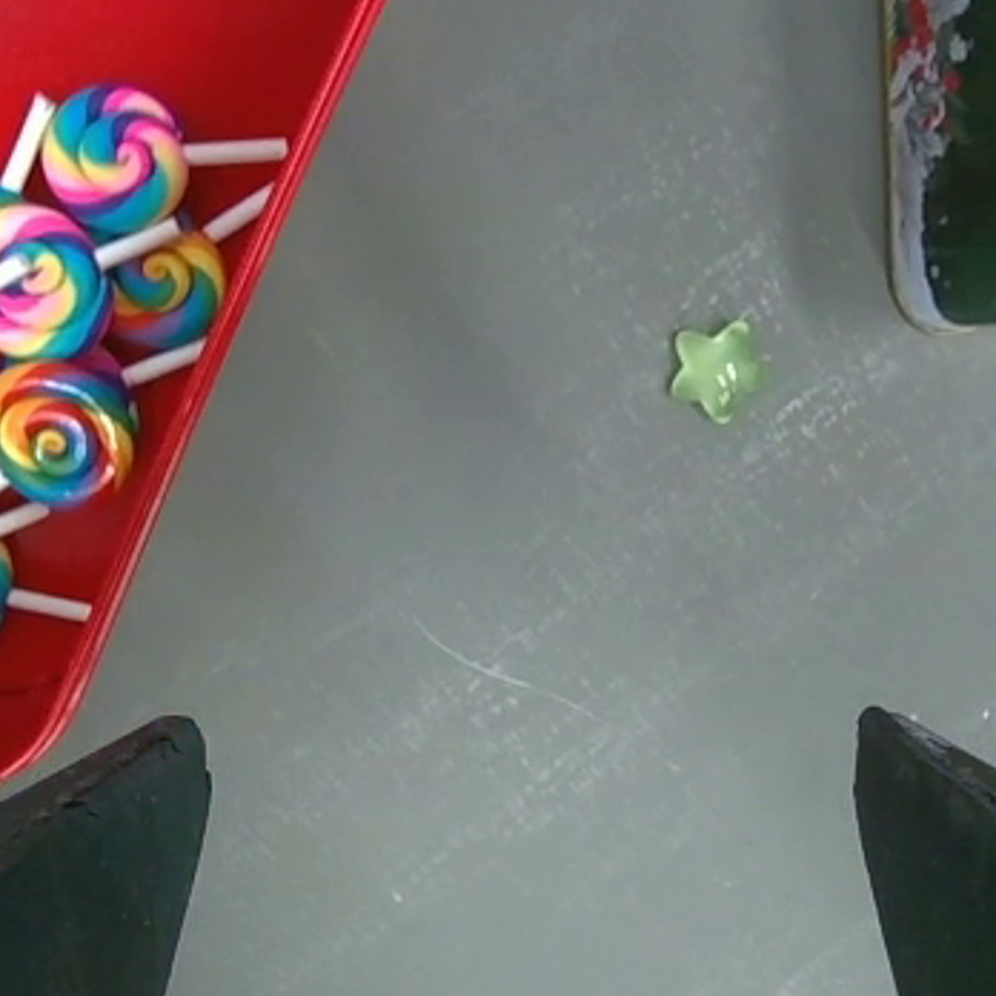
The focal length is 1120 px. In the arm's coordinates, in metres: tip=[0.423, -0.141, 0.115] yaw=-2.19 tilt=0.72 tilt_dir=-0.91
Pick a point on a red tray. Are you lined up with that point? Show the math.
Red tray: at (238, 12)
Where the gripper would land if it went straight down: (422, 607)
Error right in the picture ≈ -0.033 m
Error up in the picture ≈ 0.115 m
Picture right, in the arm's axes = (cos(yaw), sin(yaw)) = (cos(-2.19), sin(-2.19)) = (-0.580, -0.814)
Picture up, in the arm's axes = (-sin(yaw), cos(yaw)) = (0.814, -0.580)
Move = error right * picture right + error up * picture up = -0.033 * (-0.580, -0.814) + 0.115 * (0.814, -0.580) = (0.113, -0.040) m
Target = tip + move = (0.423, -0.141) + (0.113, -0.040) = (0.536, -0.181) m
Distance to move = sqrt(0.113^2 + (-0.040)^2) = 0.120 m
Lined up (within 0.02 m)? 0.120 >= 0.02, so no
